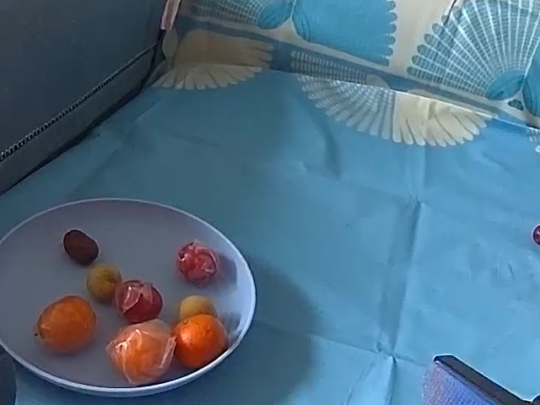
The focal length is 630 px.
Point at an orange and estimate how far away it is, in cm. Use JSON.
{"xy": [200, 338], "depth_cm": 40.4}
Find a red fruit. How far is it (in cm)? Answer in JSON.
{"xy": [139, 300], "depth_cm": 43.4}
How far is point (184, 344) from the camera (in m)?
0.404
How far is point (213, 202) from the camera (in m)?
0.587
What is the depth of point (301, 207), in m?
0.592
